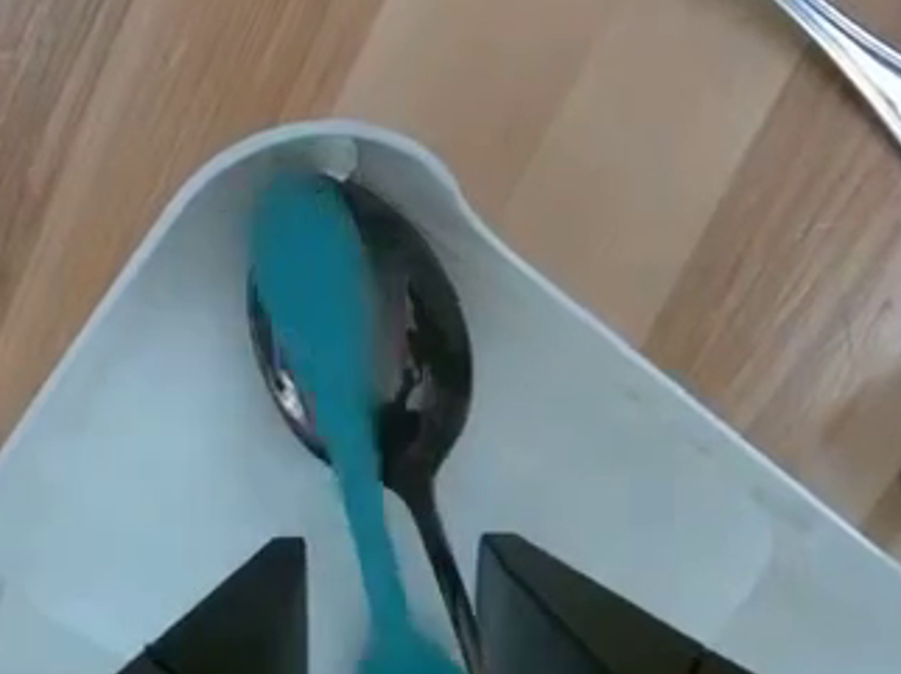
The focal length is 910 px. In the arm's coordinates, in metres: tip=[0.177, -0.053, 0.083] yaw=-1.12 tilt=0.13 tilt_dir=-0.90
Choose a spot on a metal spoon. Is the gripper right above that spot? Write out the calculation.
Metal spoon: pixel (415, 362)
Spot straight below the gripper: (331, 403)
Gap right in the picture: about 0.016 m
Gap up in the picture: about 0.006 m
Picture right, in the arm's axes = (cos(yaw), sin(yaw)) = (cos(-1.12), sin(-1.12)) = (0.436, -0.900)
Picture up, in the arm's axes = (-sin(yaw), cos(yaw)) = (0.900, 0.436)
Move = gap right * picture right + gap up * picture up = 0.016 * (0.436, -0.900) + 0.006 * (0.900, 0.436) = (0.012, -0.012) m
Goal = tip + move = (0.177, -0.053) + (0.012, -0.012) = (0.189, -0.065) m
Length of the move = sqrt(0.012^2 + (-0.012)^2) = 0.017 m
Lined up (within 0.02 m)? 0.017 < 0.02, so yes
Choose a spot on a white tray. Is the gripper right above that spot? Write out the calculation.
White tray: pixel (121, 543)
Spot straight below the gripper: (331, 403)
Gap right in the picture: about -0.045 m
Gap up in the picture: about -0.043 m
Picture right, in the arm's axes = (cos(yaw), sin(yaw)) = (cos(-1.12), sin(-1.12)) = (0.436, -0.900)
Picture up, in the arm's axes = (-sin(yaw), cos(yaw)) = (0.900, 0.436)
Move = gap right * picture right + gap up * picture up = -0.045 * (0.436, -0.900) + (-0.043) * (0.900, 0.436) = (-0.058, 0.022) m
Goal = tip + move = (0.177, -0.053) + (-0.058, 0.022) = (0.119, -0.031) m
Length of the move = sqrt((-0.058)^2 + 0.022^2) = 0.062 m
Lined up (within 0.02 m)? 0.062 >= 0.02, so no
